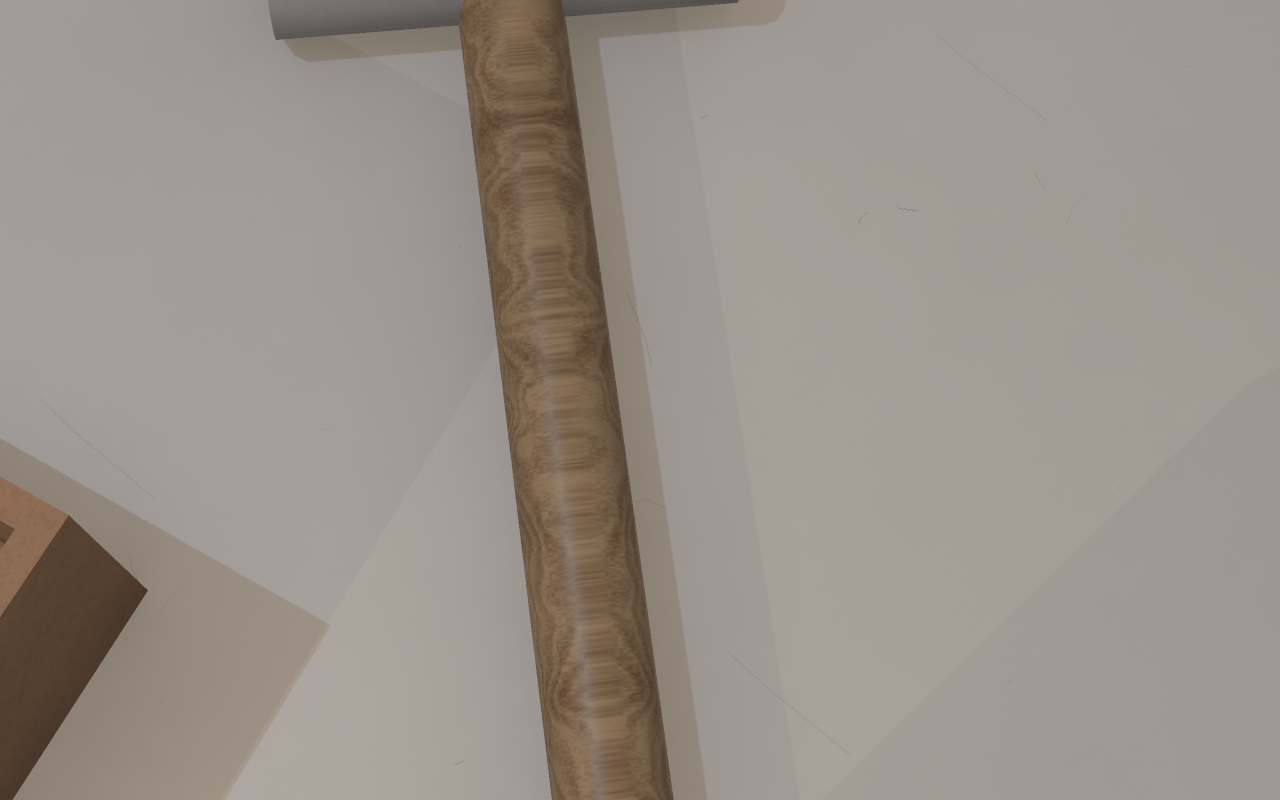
dist the surface at (214, 490) to the surface at (1021, 163)? Reply in plain English.
The straight-line distance between the surface at (214, 490) and the surface at (1021, 163) is 206 mm.
Please compute the straight-line distance between the surface at (800, 605) and the surface at (539, 212). Reply in plain English.
In the real scene, the surface at (800, 605) and the surface at (539, 212) are separated by 104 mm, point to point.
What is the distance between the surface at (382, 8) and the surface at (82, 511), measured point to point? Reply in plain English.
Measured in 3D, the distance from the surface at (382, 8) to the surface at (82, 511) is 131 mm.
How far from the camera would you say the surface at (382, 8) is? Reply in plain English.
Relative to the camera, the surface at (382, 8) sits at a depth of 398 mm.
What's the range from the camera to the surface at (281, 33)? Reply in plain English.
The distance between the lens and the surface at (281, 33) is 401 mm.
Depth to the surface at (539, 212), please. Reply in plain English.
From where the picture was taken, the surface at (539, 212) is about 380 mm away.
what depth is the surface at (800, 605) at
Reply in plain English.
Looking through the camera, the surface at (800, 605) is about 387 mm away.
